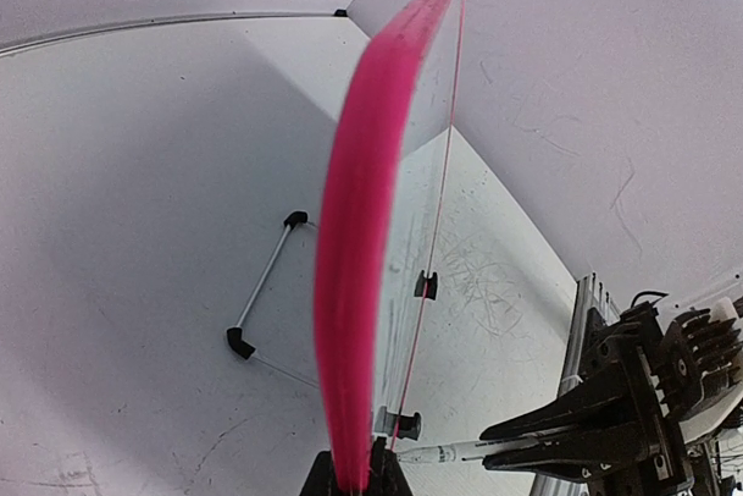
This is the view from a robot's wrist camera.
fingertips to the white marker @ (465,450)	113 mm
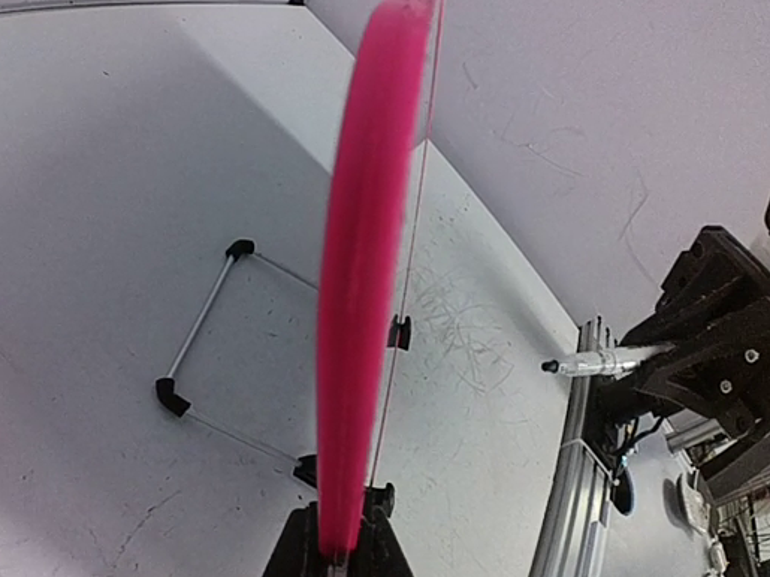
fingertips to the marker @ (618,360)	132 mm
